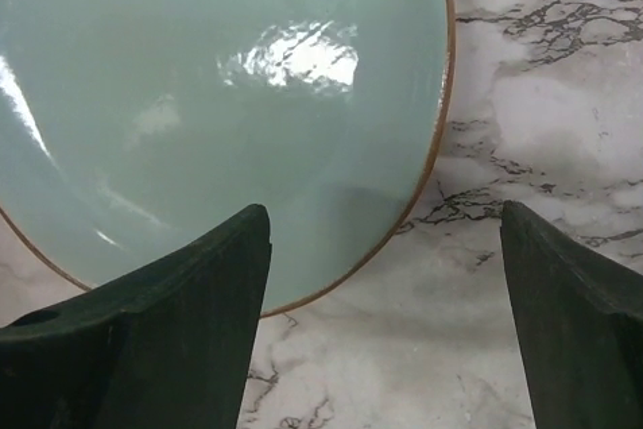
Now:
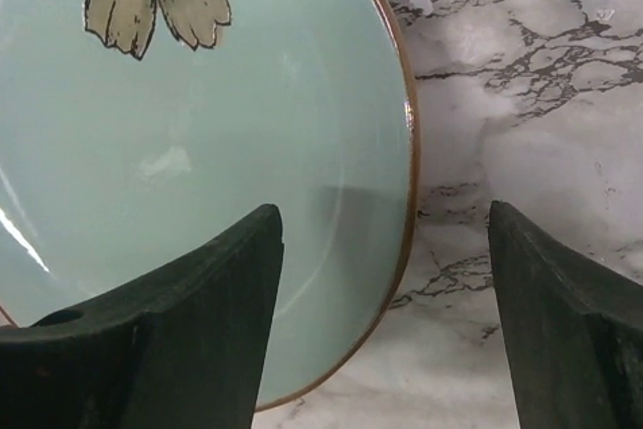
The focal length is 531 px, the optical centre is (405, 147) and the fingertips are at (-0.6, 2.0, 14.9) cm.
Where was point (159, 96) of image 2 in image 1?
[195, 13]
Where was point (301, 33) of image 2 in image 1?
out of view
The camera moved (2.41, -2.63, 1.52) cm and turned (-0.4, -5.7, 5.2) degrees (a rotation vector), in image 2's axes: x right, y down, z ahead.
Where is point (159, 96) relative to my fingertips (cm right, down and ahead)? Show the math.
Same point in image 1: (195, 13)
Lens distortion: small
Without the rotation = (195, 13) rotated by (0.4, 5.7, -5.2) degrees = (243, 30)
Disparity in x = 243 − 159 = 84 px
Pixels from centre = 243 − 405 = -162 px
Depth = (focal length × move right − pixels from centre × move ahead) / disparity = (531 × 2.41 − (-162) × 1.52) / 84 = (1279.71 − (-246.24)) / 84 = 1525.95 / 84 = 18.2 cm
Right of the camera = (x − centre x) × depth / focal length = (159 − 405) × 18.2 / 531 = -8.4 cm
Down from the camera = (y − centre y) × depth / focal length = (96 − 147) × 18.2 / 531 = -1.7 cm
Offset = (right, down, depth) − fingertips = (-8.4, -1.7, 18.2) − (-0.6, 2.0, 14.9) = (-7.8, -3.7, 3.3) cm
Would the fingertips close on that exact spot? no
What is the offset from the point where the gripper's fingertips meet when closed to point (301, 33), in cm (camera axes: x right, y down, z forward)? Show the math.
Same point in image 1: out of view, so can't triangulate
Depth ≈ 16.4 cm
Right of the camera = (x − centre x) × depth / focal length = (301 − 405) × 16.4 / 531 = -3.2 cm
Down from the camera = (y − centre y) × depth / focal length = (33 − 147) × 16.4 / 531 = -3.5 cm
Offset = (right, down, depth) − fingertips = (-3.2, -3.5, 16.4) − (-0.6, 2.0, 14.9) = (-2.6, -5.5, 1.5) cm
Would the fingertips close on that exact spot? no
